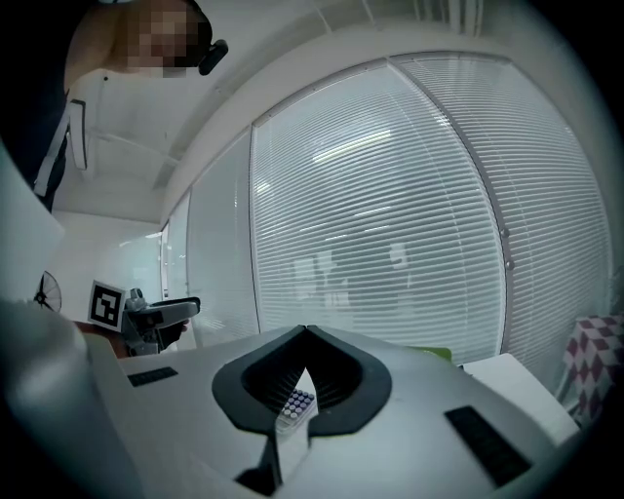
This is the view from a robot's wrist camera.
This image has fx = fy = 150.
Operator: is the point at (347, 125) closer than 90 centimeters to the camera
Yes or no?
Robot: Yes
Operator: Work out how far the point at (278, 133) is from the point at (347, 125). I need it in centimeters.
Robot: Roughly 44.9 centimeters
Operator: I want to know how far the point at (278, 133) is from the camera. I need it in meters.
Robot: Roughly 0.765 meters
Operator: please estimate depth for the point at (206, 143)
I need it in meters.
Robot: Roughly 1.319 meters
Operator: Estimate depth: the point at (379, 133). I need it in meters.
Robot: Roughly 0.499 meters
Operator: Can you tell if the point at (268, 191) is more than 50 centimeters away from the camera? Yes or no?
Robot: Yes
